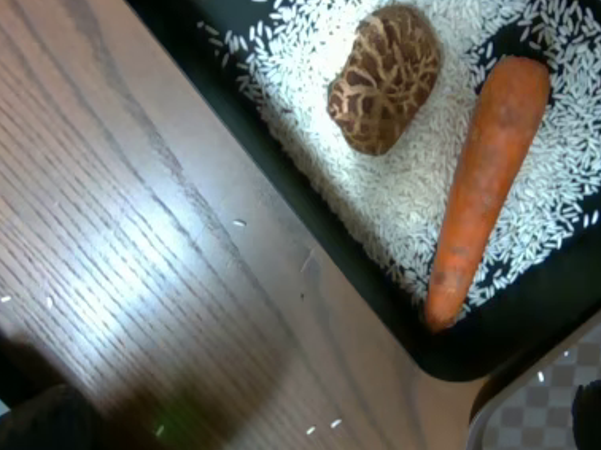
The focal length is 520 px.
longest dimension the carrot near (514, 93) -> It's 135 mm long.
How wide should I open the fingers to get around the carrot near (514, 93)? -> About 24 mm, judging by the image.
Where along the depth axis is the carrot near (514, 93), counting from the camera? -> About 221 mm.
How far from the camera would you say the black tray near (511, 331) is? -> About 262 mm.
